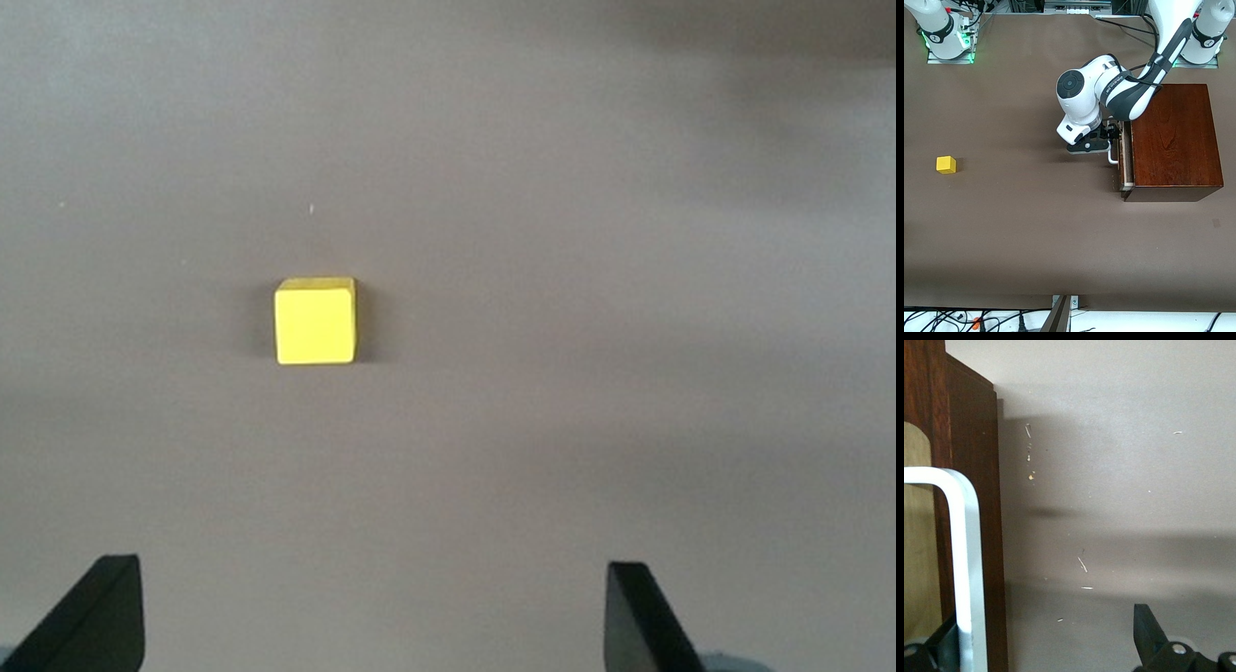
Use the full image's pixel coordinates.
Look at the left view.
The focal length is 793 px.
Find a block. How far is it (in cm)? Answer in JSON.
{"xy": [317, 320], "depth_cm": 51.4}
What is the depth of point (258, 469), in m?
0.587
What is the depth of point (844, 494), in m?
0.597
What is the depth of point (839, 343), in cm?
57.5
